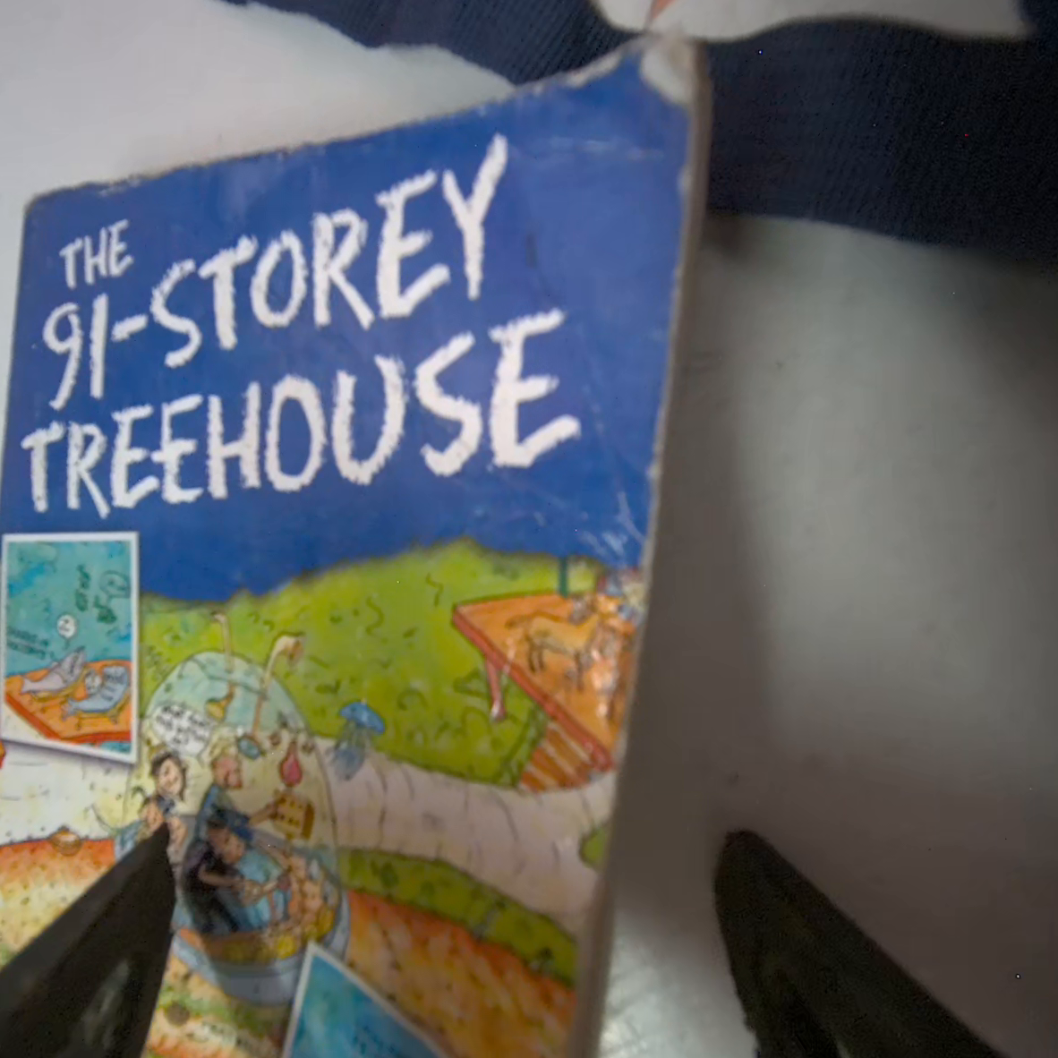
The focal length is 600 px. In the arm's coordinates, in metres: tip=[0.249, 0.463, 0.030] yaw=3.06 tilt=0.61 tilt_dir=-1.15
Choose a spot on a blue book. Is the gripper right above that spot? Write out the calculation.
Blue book: at (330, 363)
Spot straight below the gripper: (462, 871)
Error right in the picture ≈ -0.014 m
Error up in the picture ≈ 0.072 m
Picture right, in the arm's axes = (cos(yaw), sin(yaw)) = (cos(3.06), sin(3.06)) = (-0.997, 0.082)
Picture up, in the arm's axes = (-sin(yaw), cos(yaw)) = (-0.082, -0.997)
Move = error right × picture right + error up × picture up = -0.014 × (-0.997, 0.082) + 0.072 × (-0.082, -0.997) = (0.008, -0.073) m
New position = tip + move = (0.249, 0.463) + (0.008, -0.073) = (0.257, 0.390) m
Length of the move = √(0.008² + (-0.073)²) = 0.073 m
Lined up (within 0.02 m)? 0.073 ≥ 0.02, so no
